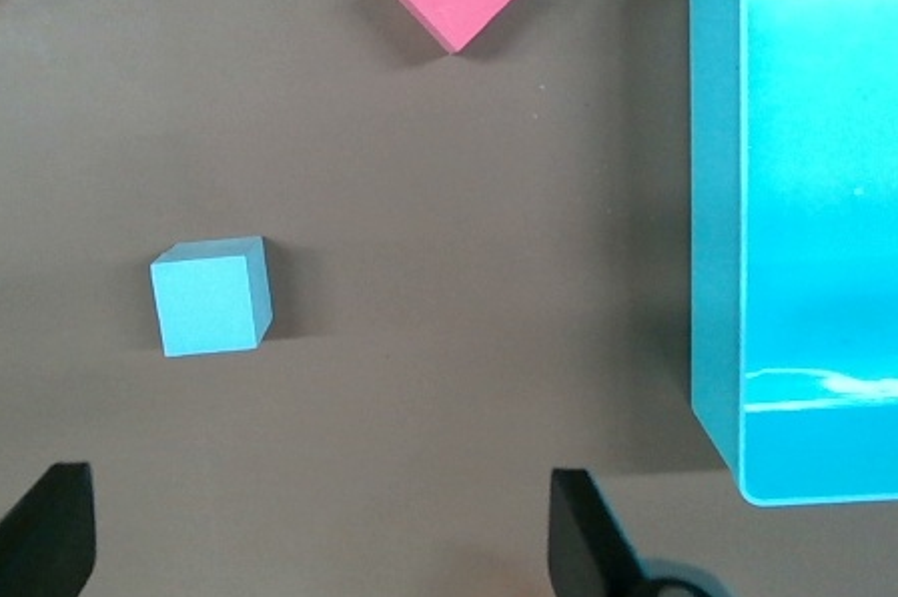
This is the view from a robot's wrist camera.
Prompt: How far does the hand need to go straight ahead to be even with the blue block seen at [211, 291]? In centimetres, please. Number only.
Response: 30.5

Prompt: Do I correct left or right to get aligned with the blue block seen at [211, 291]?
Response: left

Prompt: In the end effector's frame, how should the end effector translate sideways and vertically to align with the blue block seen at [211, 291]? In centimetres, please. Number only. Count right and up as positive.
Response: (-8.8, -2.9)

